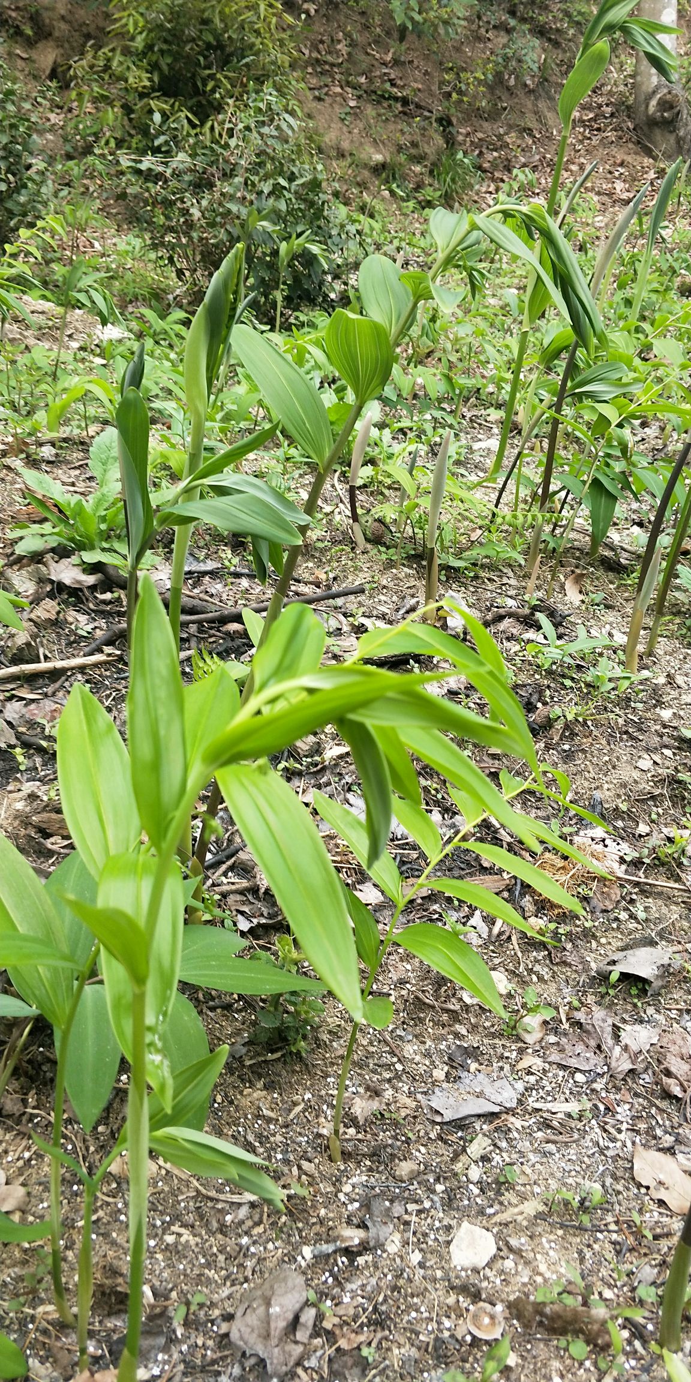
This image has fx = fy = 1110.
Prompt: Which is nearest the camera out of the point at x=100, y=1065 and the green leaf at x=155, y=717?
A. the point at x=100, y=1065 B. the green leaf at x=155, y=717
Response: B. the green leaf at x=155, y=717

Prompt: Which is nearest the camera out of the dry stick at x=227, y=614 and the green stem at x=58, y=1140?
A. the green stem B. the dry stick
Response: A. the green stem

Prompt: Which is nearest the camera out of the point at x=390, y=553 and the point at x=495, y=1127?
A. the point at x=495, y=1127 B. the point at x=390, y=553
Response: A. the point at x=495, y=1127

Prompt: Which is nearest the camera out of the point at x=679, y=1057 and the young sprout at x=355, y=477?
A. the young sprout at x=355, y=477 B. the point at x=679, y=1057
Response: B. the point at x=679, y=1057

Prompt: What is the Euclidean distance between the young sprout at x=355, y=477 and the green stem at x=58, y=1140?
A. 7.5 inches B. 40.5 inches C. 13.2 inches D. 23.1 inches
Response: B. 40.5 inches

